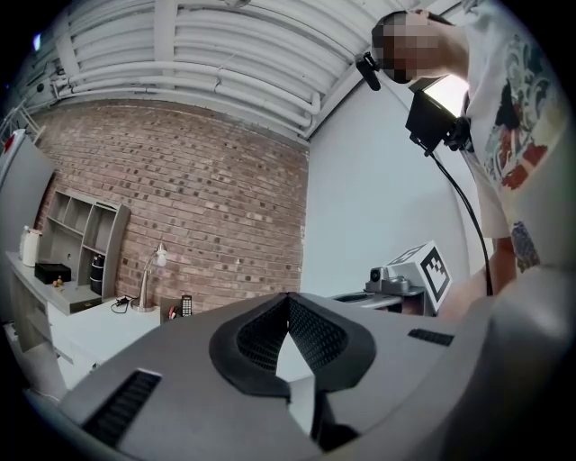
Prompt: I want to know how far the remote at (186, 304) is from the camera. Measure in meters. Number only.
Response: 0.522

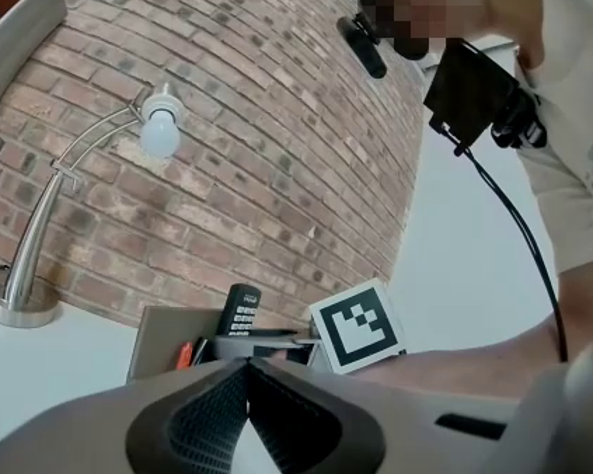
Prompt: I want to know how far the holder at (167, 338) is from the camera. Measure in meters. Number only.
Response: 0.147

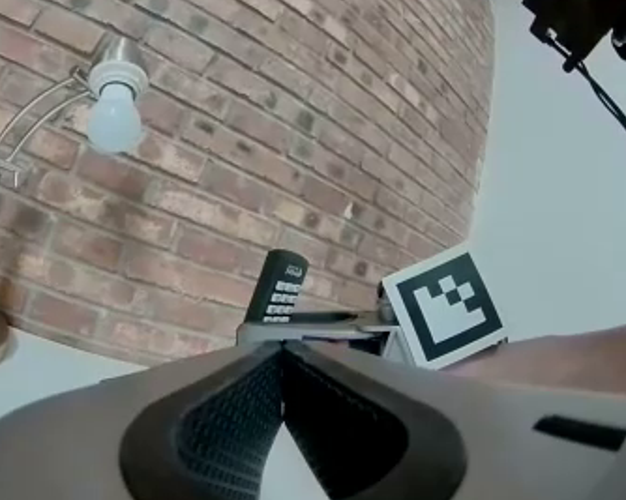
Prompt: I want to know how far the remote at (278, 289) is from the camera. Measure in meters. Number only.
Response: 0.240

